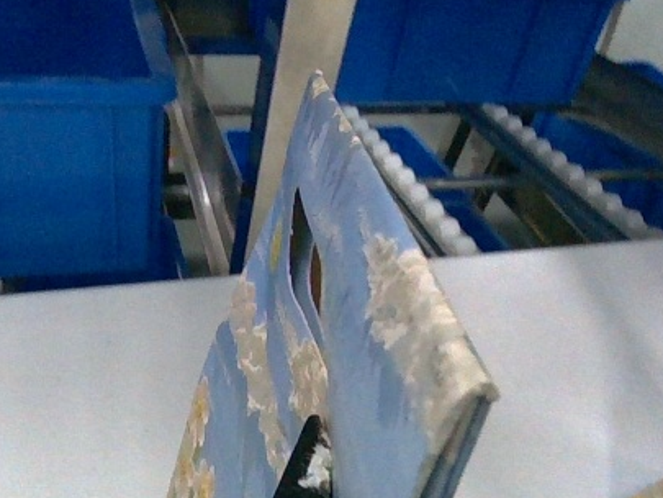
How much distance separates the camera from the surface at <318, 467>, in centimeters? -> 7.9 cm.
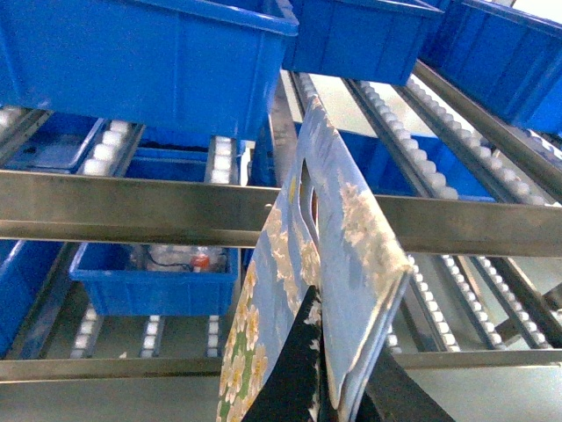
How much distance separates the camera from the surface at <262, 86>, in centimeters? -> 46.3 cm.
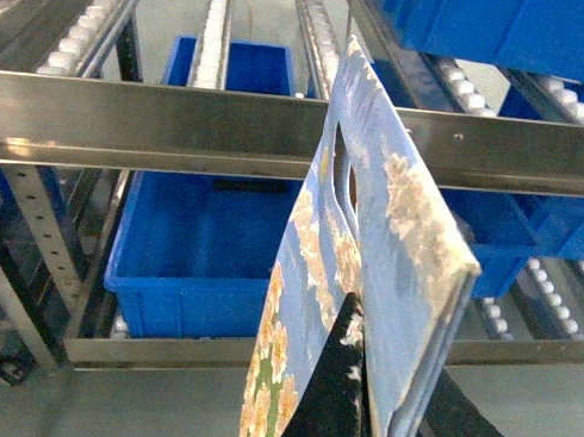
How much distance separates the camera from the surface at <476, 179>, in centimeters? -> 54.6 cm.
